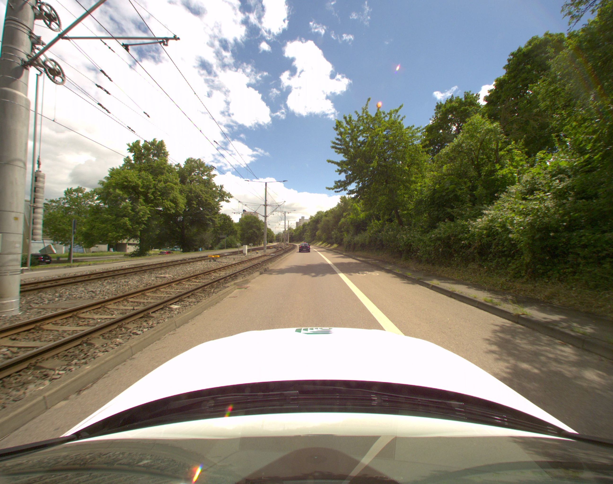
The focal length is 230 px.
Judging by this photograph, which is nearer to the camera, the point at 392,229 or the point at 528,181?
the point at 528,181

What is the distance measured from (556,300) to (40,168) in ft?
40.6

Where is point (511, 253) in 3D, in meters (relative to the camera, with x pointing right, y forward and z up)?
(6.20, 7.08, -0.40)

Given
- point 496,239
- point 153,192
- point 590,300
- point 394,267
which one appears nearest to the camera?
point 590,300

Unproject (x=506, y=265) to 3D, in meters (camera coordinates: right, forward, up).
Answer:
(6.08, 7.12, -0.75)

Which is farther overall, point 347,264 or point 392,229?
point 392,229

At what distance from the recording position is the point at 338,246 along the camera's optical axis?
1867 inches

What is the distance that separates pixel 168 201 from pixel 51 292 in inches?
817

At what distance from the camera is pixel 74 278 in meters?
9.41

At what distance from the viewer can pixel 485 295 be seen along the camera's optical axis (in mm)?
5448

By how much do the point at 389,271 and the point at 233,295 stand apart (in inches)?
296

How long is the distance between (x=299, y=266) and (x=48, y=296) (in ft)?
34.0

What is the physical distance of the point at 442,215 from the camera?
1142 cm

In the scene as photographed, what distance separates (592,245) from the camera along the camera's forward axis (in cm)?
490

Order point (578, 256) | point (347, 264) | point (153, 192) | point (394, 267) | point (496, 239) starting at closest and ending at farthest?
point (578, 256) → point (496, 239) → point (394, 267) → point (347, 264) → point (153, 192)

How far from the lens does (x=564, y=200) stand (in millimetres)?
6333

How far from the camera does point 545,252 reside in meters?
5.77

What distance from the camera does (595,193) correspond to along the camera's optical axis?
17.2 ft

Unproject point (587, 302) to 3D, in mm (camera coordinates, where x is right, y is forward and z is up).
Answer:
(5503, 4567, -1220)

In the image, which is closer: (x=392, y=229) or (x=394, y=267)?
(x=394, y=267)

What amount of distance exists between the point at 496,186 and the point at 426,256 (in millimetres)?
4192

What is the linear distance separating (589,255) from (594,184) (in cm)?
264

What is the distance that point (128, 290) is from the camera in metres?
7.36
